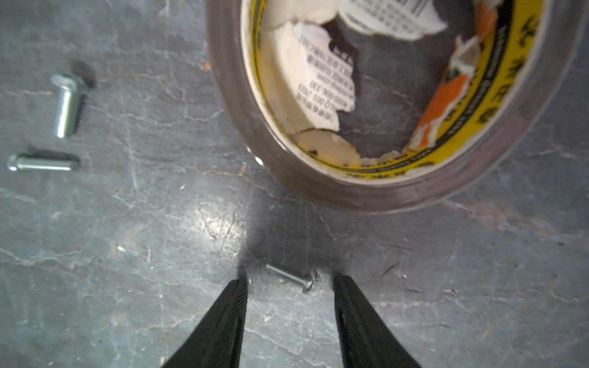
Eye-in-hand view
Would the gripper still be short of the screw at column 72, row 86 after advancing 2 inches in the direction it points?
No
If you want to line up with the screw at column 72, row 86, is it a left or a right move? Reply in plain English.
Measured against the claw, the screw at column 72, row 86 lies left.
Q: Based on the wrist camera image, which vertical direction must the end effector shift to point directly at the screw at column 72, row 86? Reply in plain English.
For pointing at the screw at column 72, row 86, the required shift in the wrist image is up.
